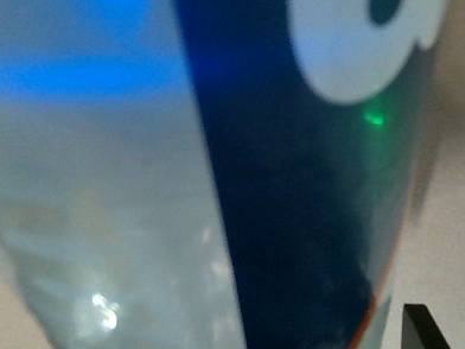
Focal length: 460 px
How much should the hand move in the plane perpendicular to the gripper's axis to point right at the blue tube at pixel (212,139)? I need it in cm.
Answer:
1.0 cm to the left; 7.1 cm up
